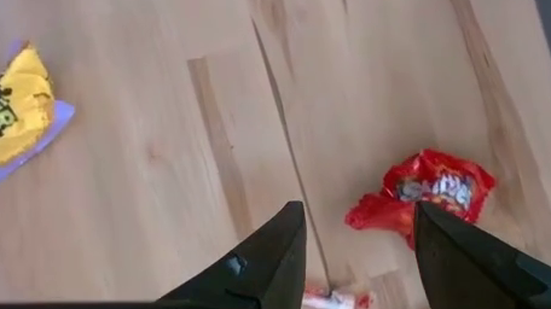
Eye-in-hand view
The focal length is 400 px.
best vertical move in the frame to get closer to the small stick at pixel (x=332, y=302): down
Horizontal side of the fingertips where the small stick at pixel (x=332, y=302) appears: left
